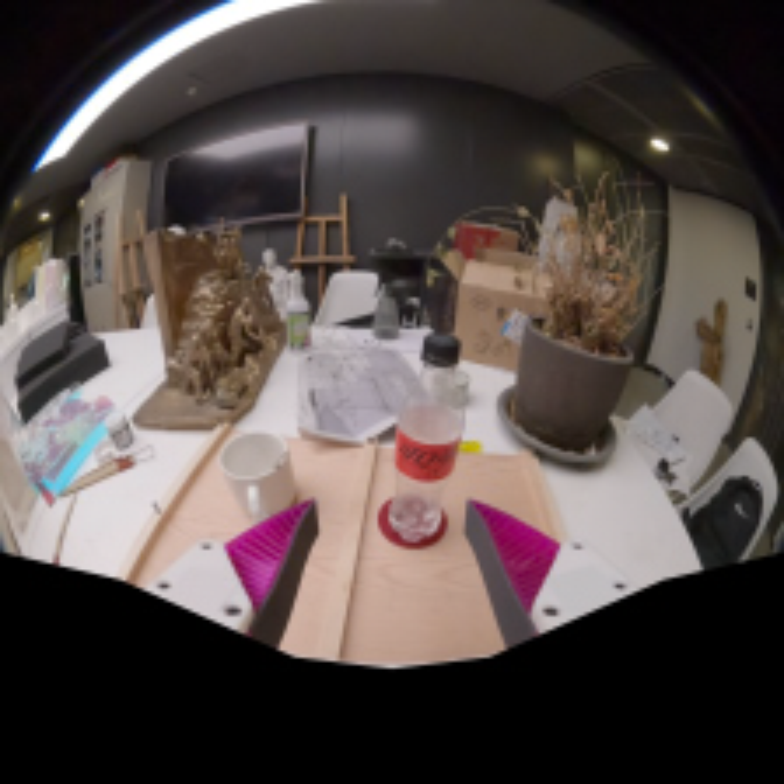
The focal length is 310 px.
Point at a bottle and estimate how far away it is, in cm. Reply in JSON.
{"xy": [432, 421], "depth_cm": 24.8}
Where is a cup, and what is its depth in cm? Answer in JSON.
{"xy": [257, 467], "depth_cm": 38.7}
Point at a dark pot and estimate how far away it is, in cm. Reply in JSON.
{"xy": [565, 397], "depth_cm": 43.6}
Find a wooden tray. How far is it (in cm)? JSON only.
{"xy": [362, 596], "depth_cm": 27.0}
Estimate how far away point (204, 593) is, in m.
0.061
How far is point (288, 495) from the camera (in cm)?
35.3
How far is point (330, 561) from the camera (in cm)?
30.8
